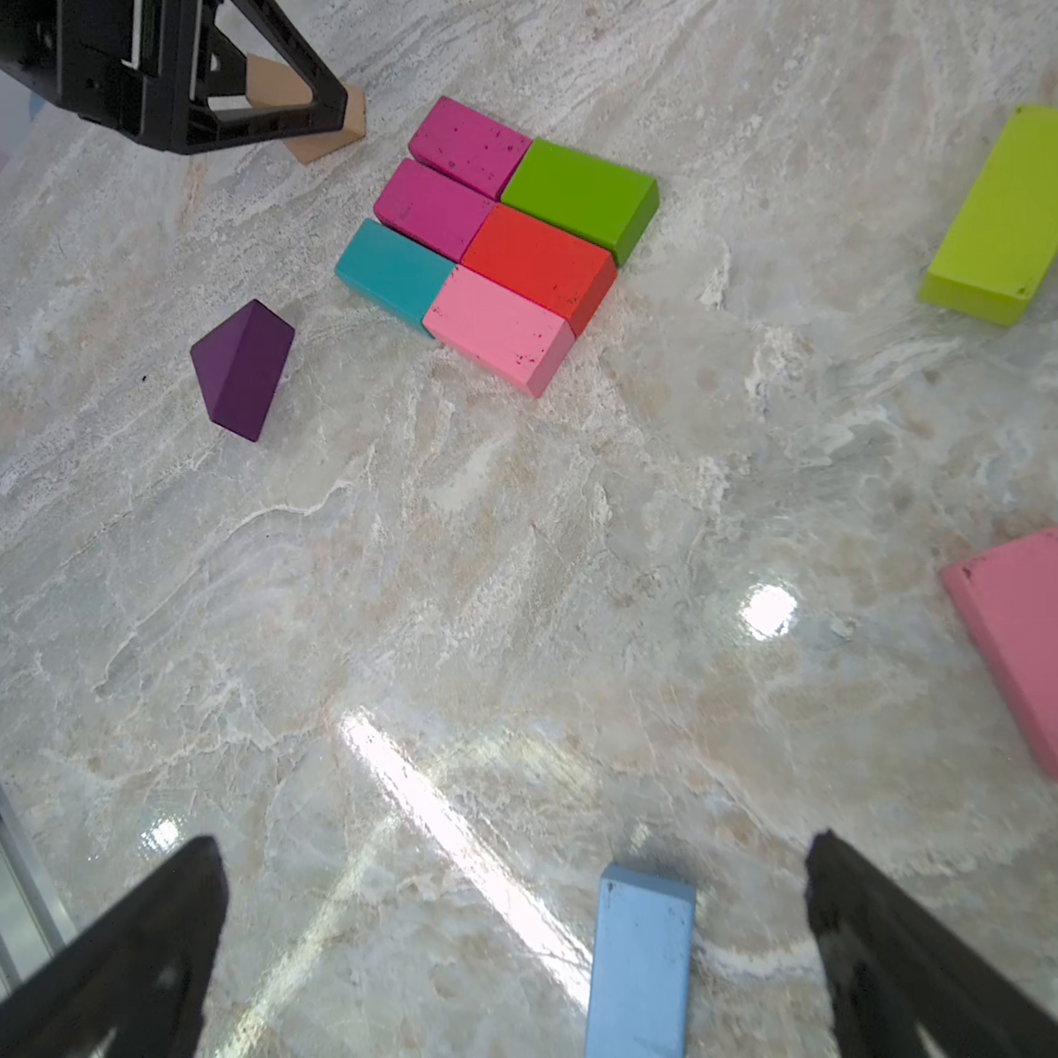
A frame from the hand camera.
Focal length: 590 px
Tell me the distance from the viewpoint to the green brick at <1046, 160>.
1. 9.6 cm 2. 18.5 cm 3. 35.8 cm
2. 18.5 cm
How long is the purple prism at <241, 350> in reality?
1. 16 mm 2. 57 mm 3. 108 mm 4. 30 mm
2. 57 mm
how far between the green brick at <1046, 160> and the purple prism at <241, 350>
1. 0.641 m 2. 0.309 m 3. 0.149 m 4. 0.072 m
2. 0.309 m
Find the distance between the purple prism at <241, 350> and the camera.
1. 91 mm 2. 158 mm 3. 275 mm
3. 275 mm
